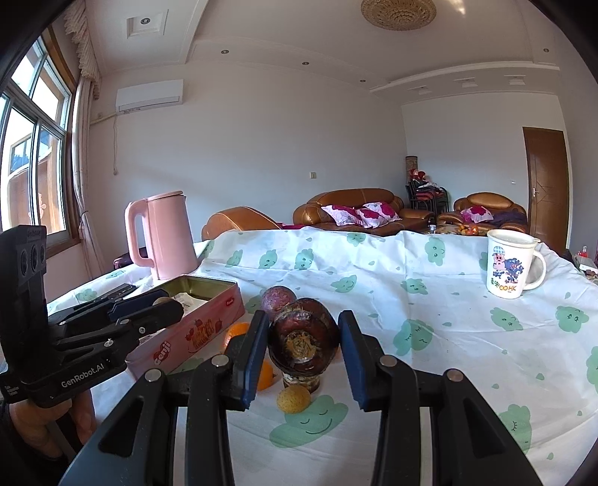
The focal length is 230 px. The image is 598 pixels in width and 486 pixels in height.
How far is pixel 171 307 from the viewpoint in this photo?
5.85 inches

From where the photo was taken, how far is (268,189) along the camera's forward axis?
9.065 feet

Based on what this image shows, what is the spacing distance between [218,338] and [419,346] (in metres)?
0.243

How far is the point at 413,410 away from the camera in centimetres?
5.1

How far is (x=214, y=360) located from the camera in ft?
0.252

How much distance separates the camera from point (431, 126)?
348.1 cm

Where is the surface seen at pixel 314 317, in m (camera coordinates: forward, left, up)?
(0.108, -0.006, -0.029)

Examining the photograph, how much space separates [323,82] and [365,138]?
48.13 inches

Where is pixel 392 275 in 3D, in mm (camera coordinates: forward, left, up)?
(408, -170, -34)

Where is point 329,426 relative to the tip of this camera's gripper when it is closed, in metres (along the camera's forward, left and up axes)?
(0.013, -0.020, -0.095)

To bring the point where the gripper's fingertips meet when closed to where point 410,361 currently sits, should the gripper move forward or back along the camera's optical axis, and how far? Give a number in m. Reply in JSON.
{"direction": "forward", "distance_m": 0.059}

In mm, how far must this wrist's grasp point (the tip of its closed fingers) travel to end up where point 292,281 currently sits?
301

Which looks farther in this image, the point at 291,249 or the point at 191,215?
the point at 191,215

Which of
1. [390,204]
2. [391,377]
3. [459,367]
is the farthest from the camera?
[390,204]

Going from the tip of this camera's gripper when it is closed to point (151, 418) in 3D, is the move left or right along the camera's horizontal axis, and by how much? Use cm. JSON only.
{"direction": "left", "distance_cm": 4.6}

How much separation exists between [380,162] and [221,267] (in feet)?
13.113

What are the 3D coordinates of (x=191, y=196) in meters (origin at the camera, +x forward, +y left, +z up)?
(2.262, 1.216, 0.679)

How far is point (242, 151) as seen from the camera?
2.475m

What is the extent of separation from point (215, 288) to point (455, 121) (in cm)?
480.5

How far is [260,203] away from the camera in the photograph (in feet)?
8.972

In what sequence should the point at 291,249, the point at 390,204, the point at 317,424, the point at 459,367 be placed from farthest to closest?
1. the point at 390,204
2. the point at 291,249
3. the point at 459,367
4. the point at 317,424

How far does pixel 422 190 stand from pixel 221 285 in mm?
4250

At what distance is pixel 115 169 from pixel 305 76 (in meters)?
2.875

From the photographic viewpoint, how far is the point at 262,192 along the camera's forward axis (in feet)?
8.934

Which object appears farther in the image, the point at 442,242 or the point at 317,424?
the point at 442,242

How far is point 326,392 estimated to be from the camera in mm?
179
